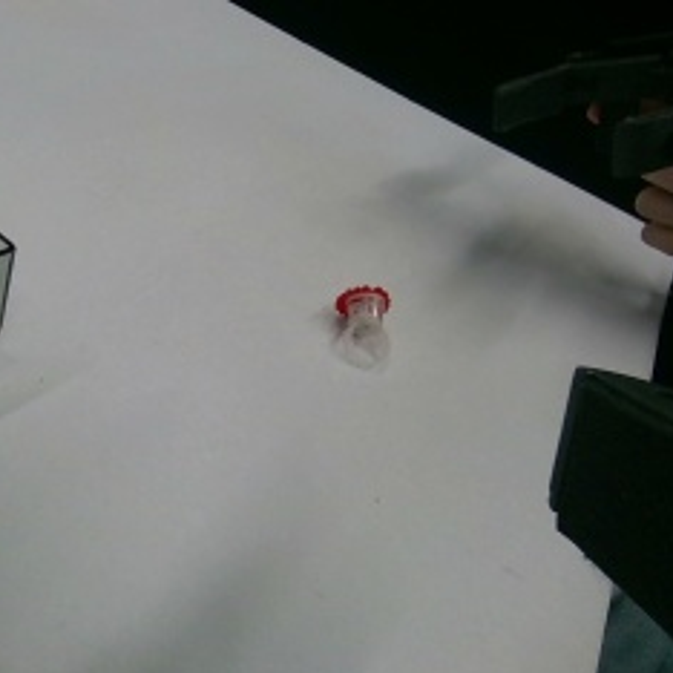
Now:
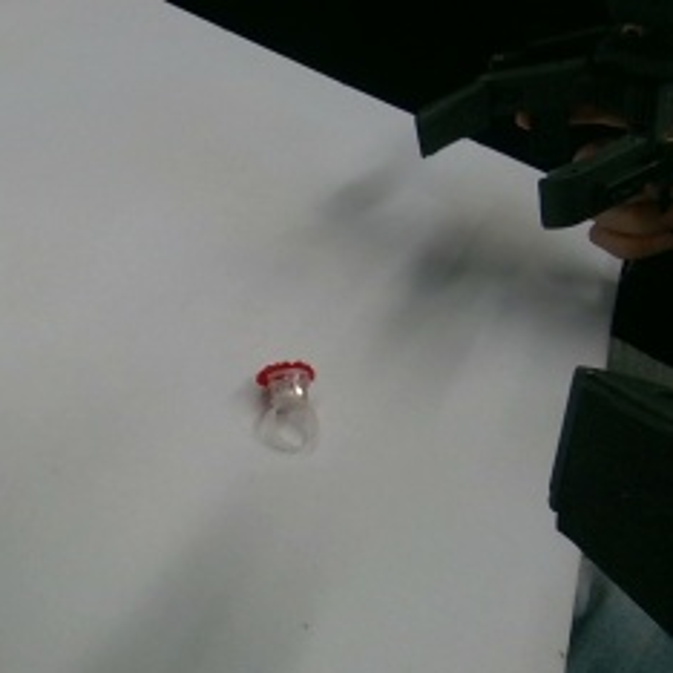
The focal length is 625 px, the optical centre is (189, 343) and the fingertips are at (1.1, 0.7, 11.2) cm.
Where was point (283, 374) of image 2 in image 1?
[363, 297]
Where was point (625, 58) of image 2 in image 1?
out of view
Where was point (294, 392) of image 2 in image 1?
[371, 314]
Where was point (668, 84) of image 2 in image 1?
out of view
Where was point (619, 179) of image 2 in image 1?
out of view
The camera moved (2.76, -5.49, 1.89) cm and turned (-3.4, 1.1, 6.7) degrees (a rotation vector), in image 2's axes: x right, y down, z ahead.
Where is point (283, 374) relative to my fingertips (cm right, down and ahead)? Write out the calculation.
Same point in image 1: (363, 297)
Lens distortion: small
Corrected for the turn = (363, 297) rotated by (3.4, -1.1, -6.7) degrees = (343, 241)
Shift in y = 241 − 374 = -133 px
Pixels from centre = 241 − 343 = -102 px
Depth = (focal length × move down − pixels from centre × move ahead) / shift = (625 × (-5.49) − (-102) × 1.89) / (-133) = (-3431.25 − (-192.78)) / (-133) = -3238.47 / (-133) = 24.3 cm
Right of the camera = (x − centre x) × depth / focal length = (283 − 189) × 24.3 / 625 = 3.7 cm
Down from the camera = (y − centre y) × depth / focal length = (374 − 343) × 24.3 / 625 = 1.2 cm
From the fingertips = (right, down, depth) − fingertips = (3.7, 1.2, 24.3) − (1.1, 0.7, 11.2) = (2.6, 0.5, 13.1) cm
Is that point where the fingertips would close? no
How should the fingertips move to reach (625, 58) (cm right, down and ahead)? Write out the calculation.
Same point in image 1: out of view, so can't triangulate
Estimated depth ≈ 26.7 cm
Right of the camera ≈ 18.9 cm
Down from the camera ≈ -12.3 cm
From the fingertips = (right, down, depth) − fingertips = (18.9, -12.3, 26.7) − (1.1, 0.7, 11.2) = (17.8, -13.0, 15.5) cm
Is that point where the fingertips would close? no
